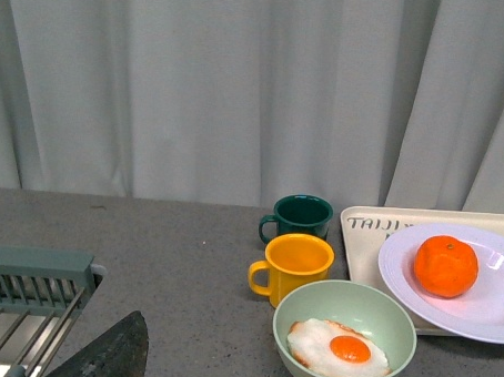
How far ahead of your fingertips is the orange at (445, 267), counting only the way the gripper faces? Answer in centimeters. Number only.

35.3

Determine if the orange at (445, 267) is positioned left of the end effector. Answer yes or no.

no

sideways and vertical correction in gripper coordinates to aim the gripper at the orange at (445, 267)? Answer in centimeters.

17.3 right, 21.0 down

